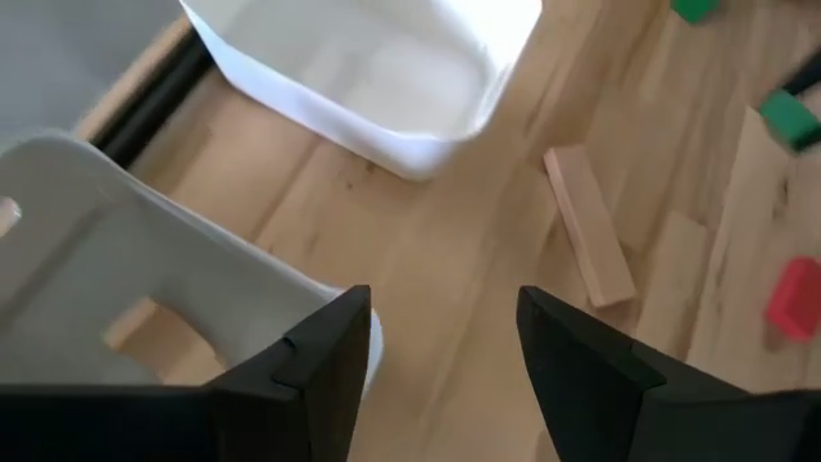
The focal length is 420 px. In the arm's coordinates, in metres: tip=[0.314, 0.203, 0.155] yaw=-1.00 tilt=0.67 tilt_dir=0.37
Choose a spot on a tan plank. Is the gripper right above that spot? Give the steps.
Tan plank: pixel (606, 271)
Going straight down, the gripper lands at: (388, 342)
Gap right in the picture ≈ 0.152 m
Gap up in the picture ≈ 0.050 m
Picture right, in the arm's axes = (cos(yaw), sin(yaw)) = (cos(-1.00), sin(-1.00)) = (0.540, -0.841)
Picture up, in the arm's axes = (-sin(yaw), cos(yaw)) = (0.841, 0.540)
Move = gap right × picture right + gap up × picture up = 0.152 × (0.540, -0.841) + 0.050 × (0.841, 0.540) = (0.124, -0.101) m
New position = tip + move = (0.314, 0.203) + (0.124, -0.101) = (0.438, 0.102) m
Length of the move = √(0.124² + (-0.101)²) = 0.160 m
Lined up (within 0.02 m)? 0.160 ≥ 0.02, so no
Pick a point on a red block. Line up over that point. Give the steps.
Red block: pixel (793, 309)
Going straight down, the gripper lands at: (388, 342)
Gap right in the picture ≈ 0.306 m
Gap up in the picture ≈ 0.026 m
Picture right, in the arm's axes = (cos(yaw), sin(yaw)) = (cos(-1.00), sin(-1.00)) = (0.540, -0.841)
Picture up, in the arm's axes = (-sin(yaw), cos(yaw)) = (0.841, 0.540)
Move = gap right × picture right + gap up × picture up = 0.306 × (0.540, -0.841) + 0.026 × (0.841, 0.540) = (0.187, -0.243) m
New position = tip + move = (0.314, 0.203) + (0.187, -0.243) = (0.501, -0.040) m
Length of the move = √(0.187² + (-0.243)²) = 0.307 m
Lined up before moving (within 0.02 m)? 0.307 ≥ 0.02, so no
